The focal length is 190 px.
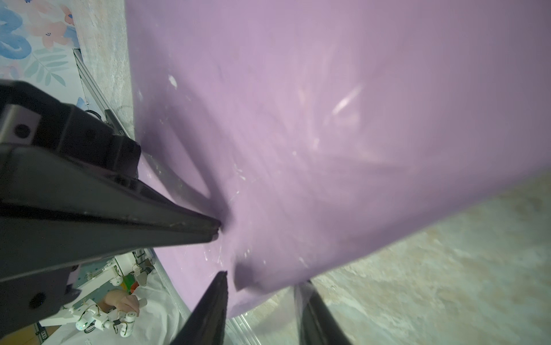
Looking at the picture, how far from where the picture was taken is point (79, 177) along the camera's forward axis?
0.241 feet

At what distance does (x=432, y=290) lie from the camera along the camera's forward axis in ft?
0.370

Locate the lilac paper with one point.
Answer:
(327, 104)

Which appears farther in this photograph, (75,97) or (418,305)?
(75,97)

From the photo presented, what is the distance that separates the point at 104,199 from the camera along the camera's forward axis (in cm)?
7.5

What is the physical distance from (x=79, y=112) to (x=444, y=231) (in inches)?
8.23

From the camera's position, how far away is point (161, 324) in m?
0.881

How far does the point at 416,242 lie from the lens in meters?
0.110

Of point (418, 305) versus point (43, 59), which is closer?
point (418, 305)

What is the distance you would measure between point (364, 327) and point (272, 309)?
0.126 meters

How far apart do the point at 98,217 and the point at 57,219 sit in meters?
0.012

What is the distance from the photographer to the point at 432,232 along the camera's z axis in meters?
0.103

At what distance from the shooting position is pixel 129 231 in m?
0.079

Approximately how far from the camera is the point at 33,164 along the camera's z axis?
2.74 inches

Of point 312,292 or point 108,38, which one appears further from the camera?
point 108,38

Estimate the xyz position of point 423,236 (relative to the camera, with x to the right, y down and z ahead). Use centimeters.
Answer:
(8.9, 3.3, 10.7)

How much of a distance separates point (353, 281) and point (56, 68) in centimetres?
82.0

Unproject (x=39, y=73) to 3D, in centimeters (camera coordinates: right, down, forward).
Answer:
(-59.3, -24.9, 51.4)
